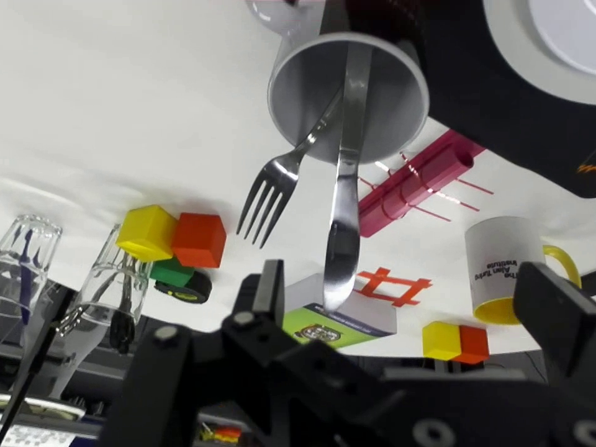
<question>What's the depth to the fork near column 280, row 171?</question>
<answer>25.7 cm</answer>
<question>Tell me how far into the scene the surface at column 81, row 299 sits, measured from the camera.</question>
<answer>51.6 cm</answer>
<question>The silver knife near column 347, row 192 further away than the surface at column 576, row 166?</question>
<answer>no</answer>
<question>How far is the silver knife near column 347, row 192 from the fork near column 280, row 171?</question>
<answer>4.6 cm</answer>
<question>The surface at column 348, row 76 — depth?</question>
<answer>25.0 cm</answer>
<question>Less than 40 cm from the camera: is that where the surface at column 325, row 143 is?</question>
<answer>yes</answer>
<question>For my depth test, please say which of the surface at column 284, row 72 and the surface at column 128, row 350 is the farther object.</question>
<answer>the surface at column 128, row 350</answer>
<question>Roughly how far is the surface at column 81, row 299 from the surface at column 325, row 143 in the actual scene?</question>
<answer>39.8 cm</answer>
